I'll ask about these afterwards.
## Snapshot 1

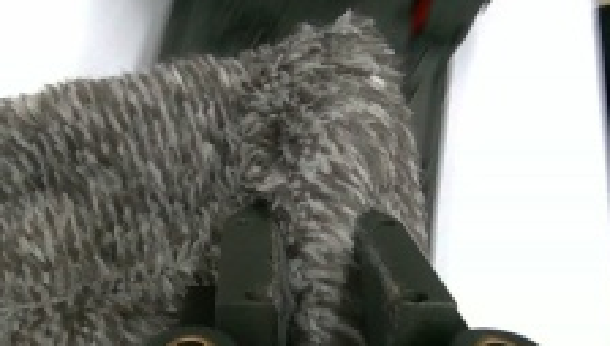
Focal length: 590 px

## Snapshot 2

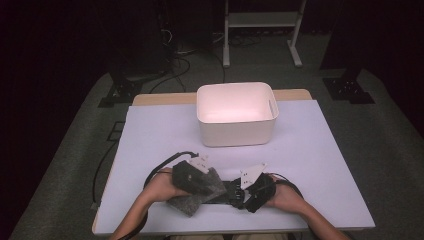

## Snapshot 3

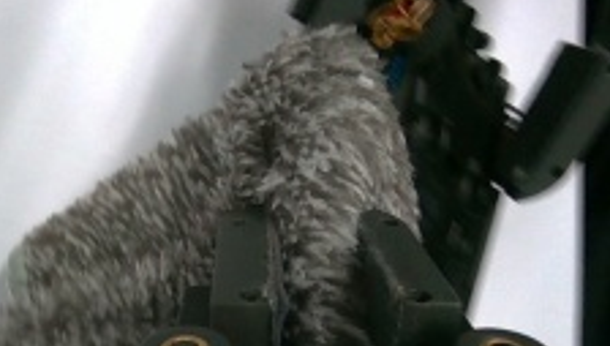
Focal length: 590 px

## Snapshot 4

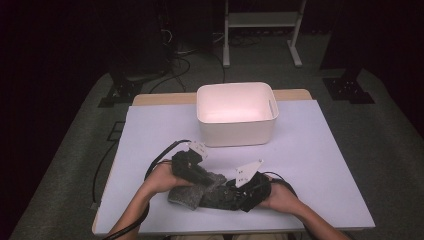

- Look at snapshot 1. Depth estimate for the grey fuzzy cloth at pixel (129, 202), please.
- Close to 89 mm.
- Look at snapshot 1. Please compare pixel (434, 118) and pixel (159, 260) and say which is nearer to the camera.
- Pixel (159, 260), it seems.
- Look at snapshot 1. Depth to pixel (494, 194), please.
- Estimated at 171 mm.
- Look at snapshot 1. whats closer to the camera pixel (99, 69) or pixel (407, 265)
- Pixel (407, 265).
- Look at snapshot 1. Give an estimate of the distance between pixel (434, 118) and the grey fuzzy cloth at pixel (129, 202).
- 89 mm
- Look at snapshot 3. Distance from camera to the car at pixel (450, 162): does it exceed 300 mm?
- No
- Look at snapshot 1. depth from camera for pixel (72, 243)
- Approximately 86 mm.
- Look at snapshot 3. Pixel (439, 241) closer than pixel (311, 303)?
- No
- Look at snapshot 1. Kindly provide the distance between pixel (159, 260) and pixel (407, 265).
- It's about 38 mm.
